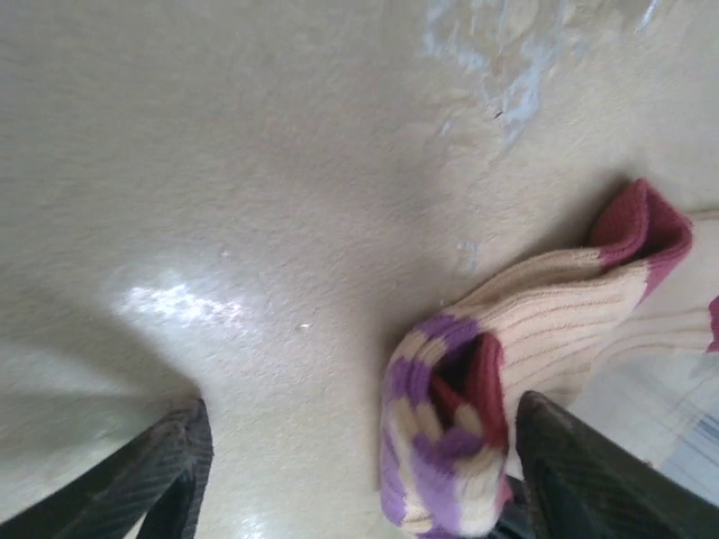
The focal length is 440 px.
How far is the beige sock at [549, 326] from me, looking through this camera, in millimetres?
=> About 136mm.
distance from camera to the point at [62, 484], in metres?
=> Around 0.088m.
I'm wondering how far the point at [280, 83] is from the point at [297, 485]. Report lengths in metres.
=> I'd say 0.115m.
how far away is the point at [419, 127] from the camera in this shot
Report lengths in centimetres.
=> Somewhere near 9.0cm.
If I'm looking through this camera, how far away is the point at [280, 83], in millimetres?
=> 71mm, roughly.
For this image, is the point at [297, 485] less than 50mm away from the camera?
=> no
